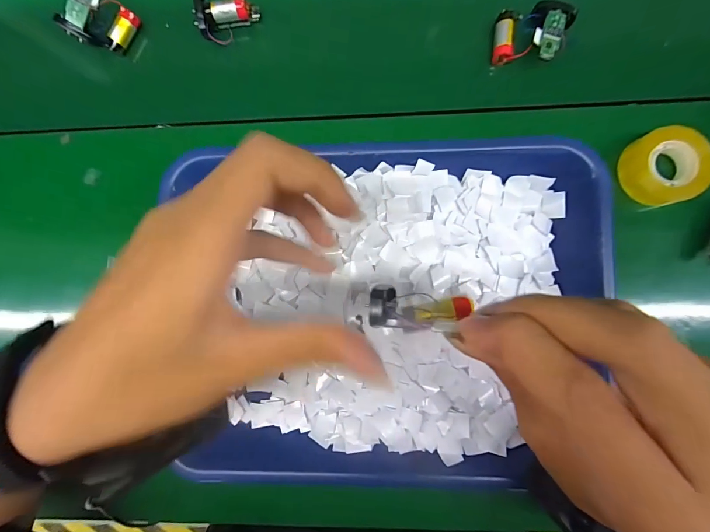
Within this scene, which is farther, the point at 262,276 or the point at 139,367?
the point at 262,276

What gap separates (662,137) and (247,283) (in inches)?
13.56

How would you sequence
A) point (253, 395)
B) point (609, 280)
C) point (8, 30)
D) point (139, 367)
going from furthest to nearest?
point (8, 30), point (253, 395), point (609, 280), point (139, 367)

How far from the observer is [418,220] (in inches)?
9.87

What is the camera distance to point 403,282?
0.25m

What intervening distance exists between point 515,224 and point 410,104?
15.2 cm

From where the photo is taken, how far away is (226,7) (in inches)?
10.94

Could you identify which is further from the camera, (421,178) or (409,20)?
(409,20)

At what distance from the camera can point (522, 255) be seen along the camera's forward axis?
0.26 metres

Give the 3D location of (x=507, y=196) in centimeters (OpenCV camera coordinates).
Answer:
(12.1, -5.6, 26.6)

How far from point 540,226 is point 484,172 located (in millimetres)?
62

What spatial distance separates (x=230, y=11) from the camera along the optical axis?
0.28m

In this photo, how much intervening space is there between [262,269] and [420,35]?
249 millimetres

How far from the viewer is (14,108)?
1.823 ft

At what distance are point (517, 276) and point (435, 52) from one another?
0.683 ft

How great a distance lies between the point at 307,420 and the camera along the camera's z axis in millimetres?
266

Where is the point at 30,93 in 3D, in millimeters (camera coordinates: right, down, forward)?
(-566, -301, 574)

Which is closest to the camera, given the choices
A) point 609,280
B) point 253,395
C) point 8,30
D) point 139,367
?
point 139,367

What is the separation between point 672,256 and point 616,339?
0.26 meters

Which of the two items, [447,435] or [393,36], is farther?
[393,36]

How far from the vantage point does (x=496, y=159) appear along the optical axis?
0.25 meters

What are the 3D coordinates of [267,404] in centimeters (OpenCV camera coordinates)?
(-7.2, 11.3, 27.2)

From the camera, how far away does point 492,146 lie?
0.816 feet
